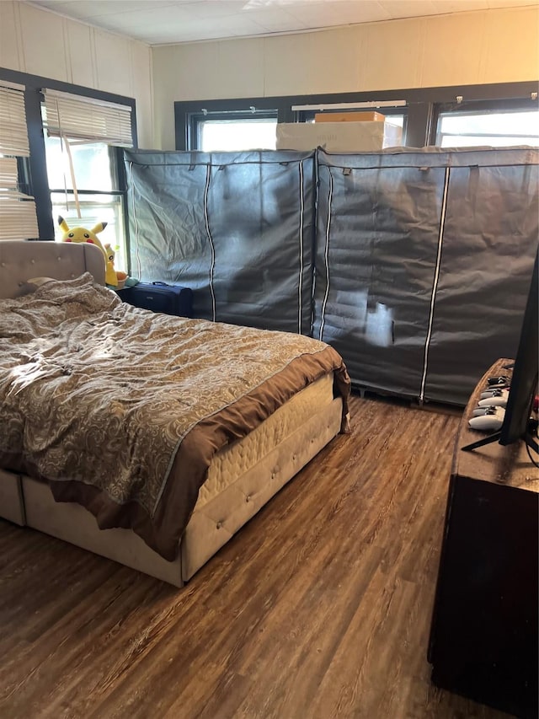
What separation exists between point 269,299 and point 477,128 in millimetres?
1972

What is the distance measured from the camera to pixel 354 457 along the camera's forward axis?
3.11 metres

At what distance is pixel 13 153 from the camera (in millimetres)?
3662

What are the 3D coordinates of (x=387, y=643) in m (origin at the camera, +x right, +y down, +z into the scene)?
(0.40, 0.97, 1.81)

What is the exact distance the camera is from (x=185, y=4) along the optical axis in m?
3.56

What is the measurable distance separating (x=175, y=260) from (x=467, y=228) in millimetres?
2376

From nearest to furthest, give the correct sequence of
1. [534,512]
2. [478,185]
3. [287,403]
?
[534,512]
[287,403]
[478,185]

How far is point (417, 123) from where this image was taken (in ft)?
12.9

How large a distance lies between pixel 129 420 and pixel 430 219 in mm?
2459

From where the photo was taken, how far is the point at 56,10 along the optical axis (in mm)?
3758

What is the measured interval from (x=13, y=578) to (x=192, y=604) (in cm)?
72

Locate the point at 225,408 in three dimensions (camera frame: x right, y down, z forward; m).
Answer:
(-0.18, 0.20, 2.18)

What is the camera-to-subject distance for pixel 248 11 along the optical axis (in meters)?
3.67

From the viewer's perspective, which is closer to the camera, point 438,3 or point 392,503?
point 392,503

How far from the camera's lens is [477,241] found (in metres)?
3.42

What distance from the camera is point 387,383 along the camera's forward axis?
3.91 meters

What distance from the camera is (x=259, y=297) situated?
4238 mm

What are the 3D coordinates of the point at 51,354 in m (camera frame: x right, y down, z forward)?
(-1.14, -0.03, 2.78)

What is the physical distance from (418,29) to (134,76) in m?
2.37

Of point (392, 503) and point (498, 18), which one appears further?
point (498, 18)

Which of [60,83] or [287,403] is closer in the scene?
[287,403]

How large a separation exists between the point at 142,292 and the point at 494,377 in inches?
115

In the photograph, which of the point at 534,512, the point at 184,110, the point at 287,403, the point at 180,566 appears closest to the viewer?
the point at 534,512
